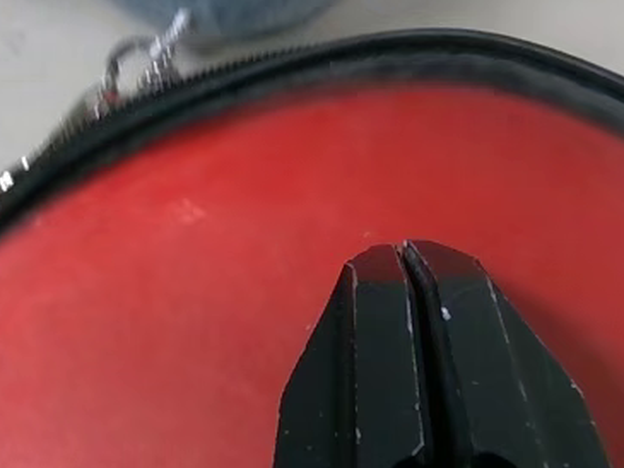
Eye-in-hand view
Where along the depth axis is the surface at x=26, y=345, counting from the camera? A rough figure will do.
~5 inches
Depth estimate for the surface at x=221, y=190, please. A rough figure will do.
~5 inches
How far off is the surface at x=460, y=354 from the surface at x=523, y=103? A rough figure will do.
~3 inches
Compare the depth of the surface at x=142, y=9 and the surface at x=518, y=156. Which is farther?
the surface at x=142, y=9
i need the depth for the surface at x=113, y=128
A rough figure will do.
~5 inches
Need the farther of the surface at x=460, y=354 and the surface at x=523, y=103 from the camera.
the surface at x=523, y=103
